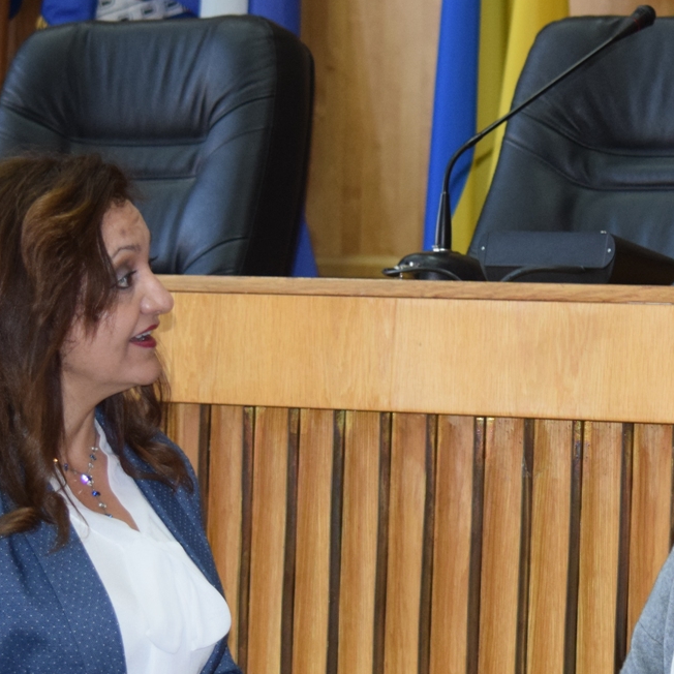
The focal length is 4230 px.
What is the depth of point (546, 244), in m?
5.12
